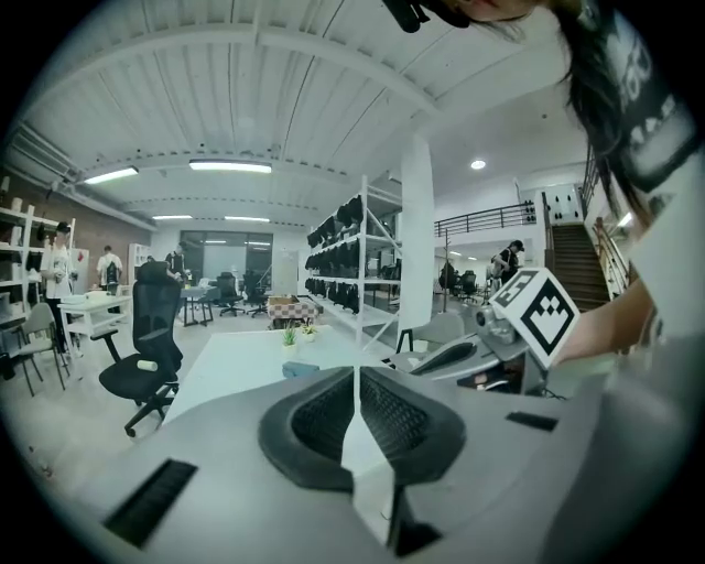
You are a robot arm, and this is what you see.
The distance between the lens and the stapler @ (297, 369) is 0.42 m.
Behind pixel (219, 353), at a greater camera distance, sits pixel (269, 308), by 1.50 m.
Pixel (223, 209) is at a depth of 3.91 m.
Depth-wise, pixel (321, 209) exceeds pixel (326, 177) by 1.92 m.
In this image, the depth of pixel (358, 312) is roughly 1.49 m.
The depth of pixel (258, 214) is 4.50 m.
A straight line from the stapler @ (297, 369) to pixel (358, 312) would be 1.09 m long.
